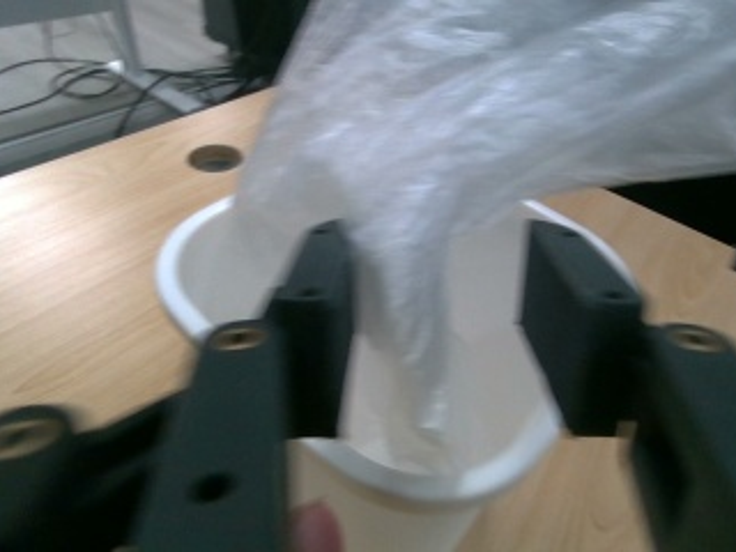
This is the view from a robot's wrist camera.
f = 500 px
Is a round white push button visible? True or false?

false

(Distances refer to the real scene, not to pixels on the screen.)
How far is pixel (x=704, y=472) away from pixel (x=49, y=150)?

approx. 185.6 centimeters

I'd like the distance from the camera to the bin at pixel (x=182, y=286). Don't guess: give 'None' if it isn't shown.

approx. 14.7 centimeters

